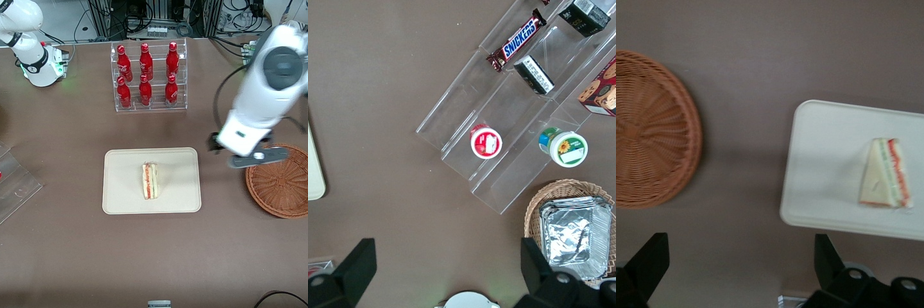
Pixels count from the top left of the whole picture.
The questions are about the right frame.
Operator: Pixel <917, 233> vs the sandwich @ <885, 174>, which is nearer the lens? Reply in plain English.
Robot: In the depth comparison of pixel <917, 233> and the sandwich @ <885, 174>, the closer one is the sandwich @ <885, 174>.
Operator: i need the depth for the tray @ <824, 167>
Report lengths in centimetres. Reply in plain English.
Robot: The tray @ <824, 167> sits 52.3 centimetres from the camera.
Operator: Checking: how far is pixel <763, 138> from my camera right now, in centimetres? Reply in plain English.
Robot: In this image, the depth of pixel <763, 138> is roughly 51.0 centimetres.
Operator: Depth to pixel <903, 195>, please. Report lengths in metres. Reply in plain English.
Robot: The distance from the camera to pixel <903, 195> is 0.434 metres.
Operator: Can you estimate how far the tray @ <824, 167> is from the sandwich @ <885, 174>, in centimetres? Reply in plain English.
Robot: Straight-line distance, the sandwich @ <885, 174> to the tray @ <824, 167>: 11.6 centimetres.
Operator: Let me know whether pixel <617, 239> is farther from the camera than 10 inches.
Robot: Yes
